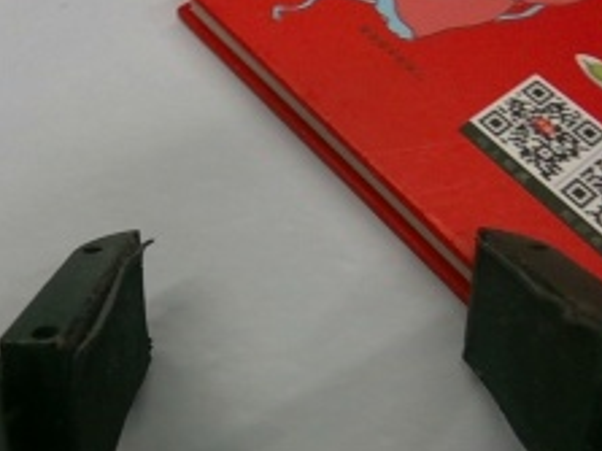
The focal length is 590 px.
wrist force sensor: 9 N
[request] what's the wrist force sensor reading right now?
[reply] the wrist force sensor reads 9 N.
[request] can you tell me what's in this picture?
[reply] a red hardcover book with printed qr codes lies on a pale surface, with two dark gripper fingers in the foreground.
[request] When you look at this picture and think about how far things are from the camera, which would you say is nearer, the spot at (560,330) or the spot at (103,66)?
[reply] the spot at (560,330)
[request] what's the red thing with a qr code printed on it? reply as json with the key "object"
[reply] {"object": "book"}
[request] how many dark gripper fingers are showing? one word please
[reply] two
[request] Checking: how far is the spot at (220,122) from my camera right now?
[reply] 13.3 cm
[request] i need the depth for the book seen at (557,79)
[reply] 11.4 cm
